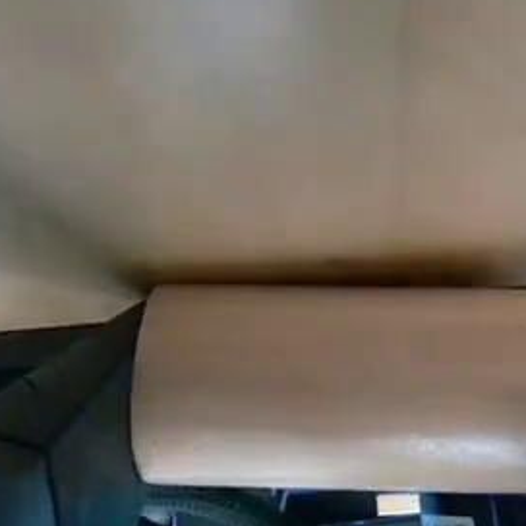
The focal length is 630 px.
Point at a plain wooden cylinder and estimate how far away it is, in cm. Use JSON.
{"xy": [331, 389], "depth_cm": 8.8}
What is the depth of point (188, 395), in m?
0.088
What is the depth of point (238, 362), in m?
0.089
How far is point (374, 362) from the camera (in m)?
0.089
